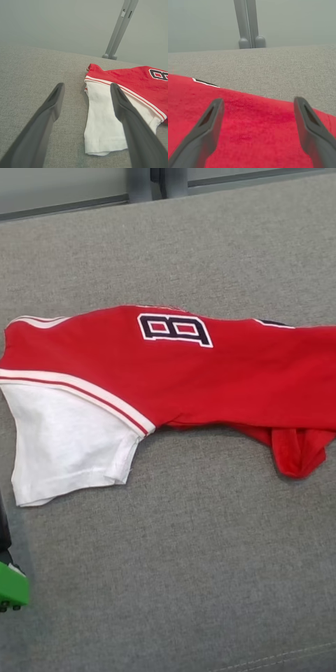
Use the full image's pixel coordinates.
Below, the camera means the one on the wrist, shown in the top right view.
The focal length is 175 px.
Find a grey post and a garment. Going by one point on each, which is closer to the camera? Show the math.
Grey post: at (250, 3), depth ≈ 55.5 cm
Garment: at (174, 118), depth ≈ 20.1 cm
Compare the depths: 20.1 < 55.5
Closer: garment
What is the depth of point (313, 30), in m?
0.579
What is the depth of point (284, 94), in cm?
26.0
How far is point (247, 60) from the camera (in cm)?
34.0
